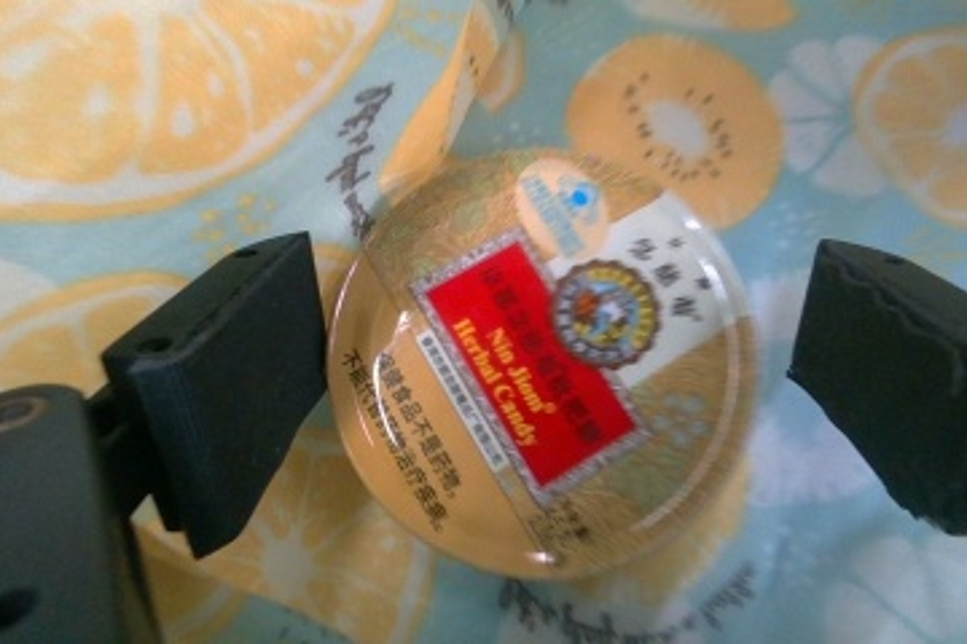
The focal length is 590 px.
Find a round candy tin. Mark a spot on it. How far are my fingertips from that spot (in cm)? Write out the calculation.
Where the fingertips would meet: pixel (546, 296), depth ~ 10.8 cm
Round candy tin: pixel (543, 350), depth ~ 9.4 cm
Ahead = object depth - fingertip depth = 9.4 - 10.8 = -1.4 cm
Right of the fingertips ~ -0.1 cm
Down from the fingertips ~ 0.9 cm
Total distance = sqrt(ahead**2 + right**2 + down**2) = sqrt((-1.4)**2 + (-0.1)**2 + 0.9**2) = 1.7 cm
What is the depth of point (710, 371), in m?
0.10
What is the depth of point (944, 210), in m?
0.13
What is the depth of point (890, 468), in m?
0.08
